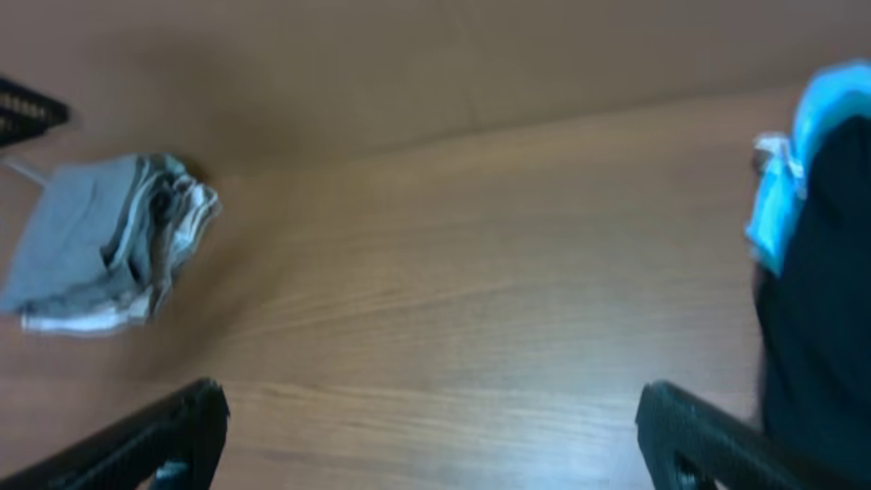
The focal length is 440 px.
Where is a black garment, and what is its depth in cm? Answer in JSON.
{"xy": [814, 301], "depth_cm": 36.8}
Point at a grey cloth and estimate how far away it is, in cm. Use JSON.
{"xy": [83, 252], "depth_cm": 62.2}
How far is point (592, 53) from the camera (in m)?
0.537
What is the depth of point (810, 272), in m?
0.383
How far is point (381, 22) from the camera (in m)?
0.522
